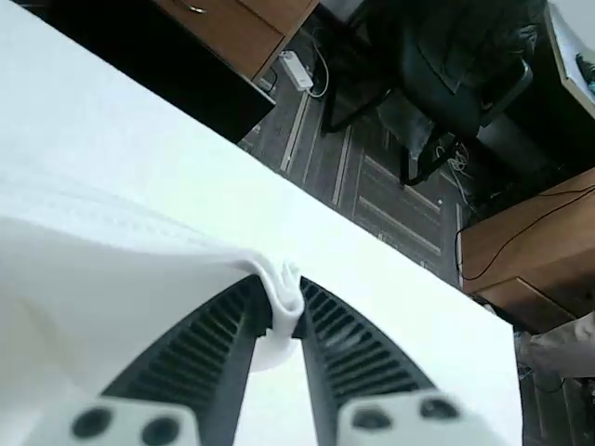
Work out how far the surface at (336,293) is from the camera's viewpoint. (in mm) 395mm
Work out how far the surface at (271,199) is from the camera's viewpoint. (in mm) 398mm
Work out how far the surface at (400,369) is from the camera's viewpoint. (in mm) 91mm
